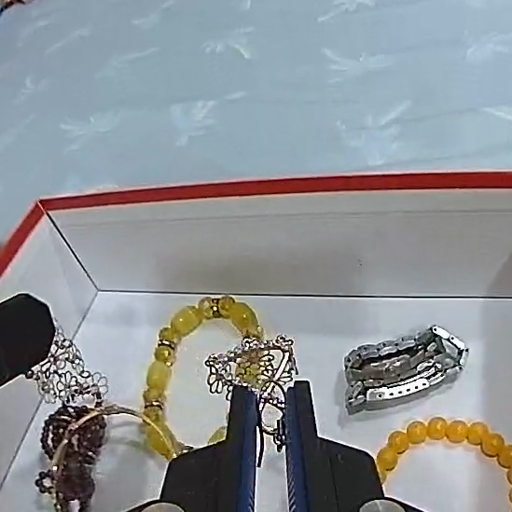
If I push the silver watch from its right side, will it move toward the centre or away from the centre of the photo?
toward the centre

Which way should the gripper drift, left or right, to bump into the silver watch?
right

